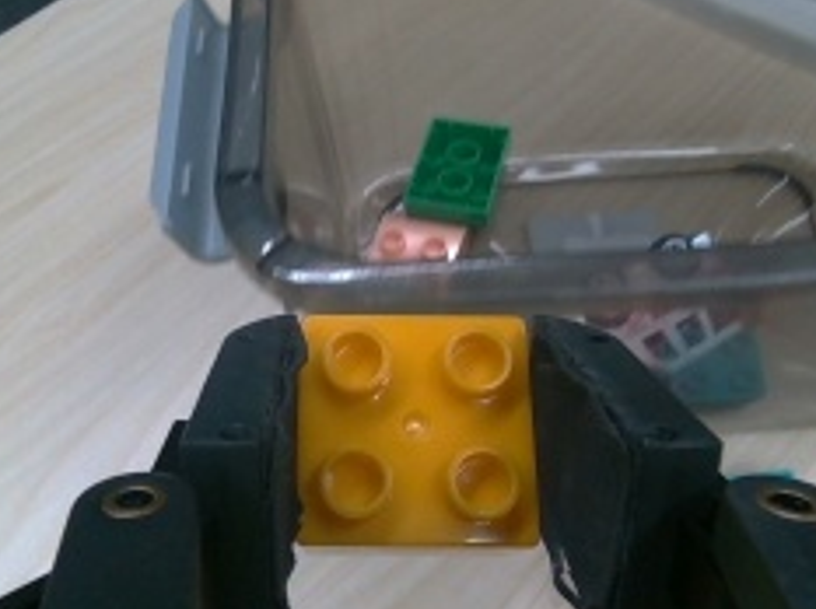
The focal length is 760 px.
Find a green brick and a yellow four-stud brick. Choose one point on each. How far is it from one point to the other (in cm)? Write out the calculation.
Green brick: at (460, 166), depth ≈ 29.2 cm
Yellow four-stud brick: at (415, 435), depth ≈ 10.6 cm
Gap across the image ≈ 8.8 cm
Depth gap = 29.2 − 10.6 = 18.6 cm
Straight-line distance = √(gap across the image² + depth gap²) = √(8.8² + 18.6²) = 20.6 cm
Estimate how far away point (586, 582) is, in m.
0.083
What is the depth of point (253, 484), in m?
0.076
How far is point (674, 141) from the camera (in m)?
0.323
